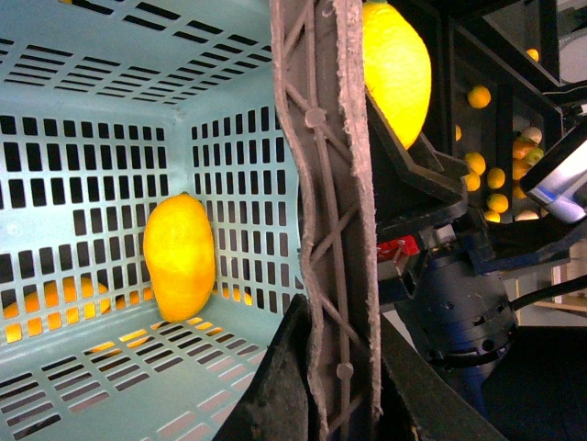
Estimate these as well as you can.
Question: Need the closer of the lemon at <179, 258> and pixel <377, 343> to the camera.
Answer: pixel <377, 343>

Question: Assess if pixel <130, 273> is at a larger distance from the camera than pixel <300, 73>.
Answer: yes

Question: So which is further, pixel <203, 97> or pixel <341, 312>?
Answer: pixel <203, 97>

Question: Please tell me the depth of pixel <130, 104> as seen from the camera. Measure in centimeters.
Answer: 30.7 centimeters

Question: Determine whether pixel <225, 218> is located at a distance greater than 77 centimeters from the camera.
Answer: no

